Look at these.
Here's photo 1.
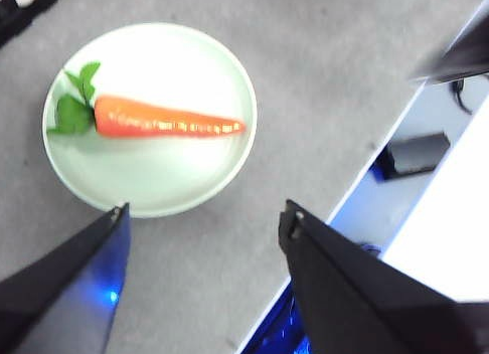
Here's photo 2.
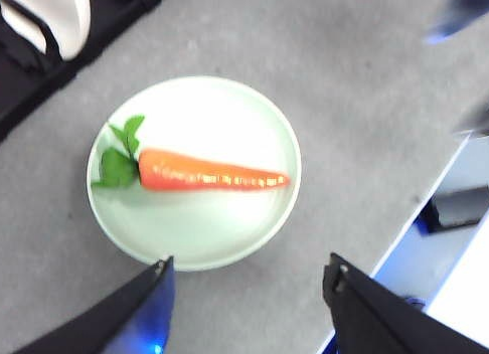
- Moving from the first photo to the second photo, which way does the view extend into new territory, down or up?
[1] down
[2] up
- 2
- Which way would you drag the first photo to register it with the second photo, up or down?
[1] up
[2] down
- 2
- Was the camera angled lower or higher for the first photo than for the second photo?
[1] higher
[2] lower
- 2
